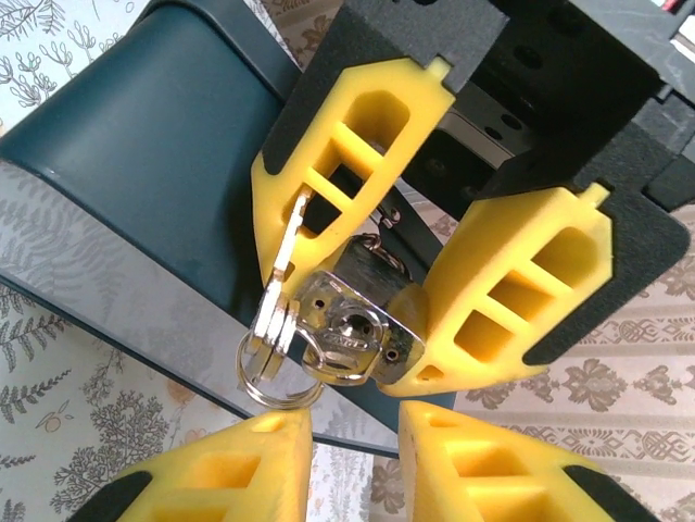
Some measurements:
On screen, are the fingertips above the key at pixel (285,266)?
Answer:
no
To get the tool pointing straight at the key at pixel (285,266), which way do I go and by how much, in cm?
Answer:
1.5 centimetres left, 3.4 centimetres up
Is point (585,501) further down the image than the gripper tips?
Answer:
yes
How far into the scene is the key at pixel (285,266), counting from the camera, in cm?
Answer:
approximately 8.7 centimetres
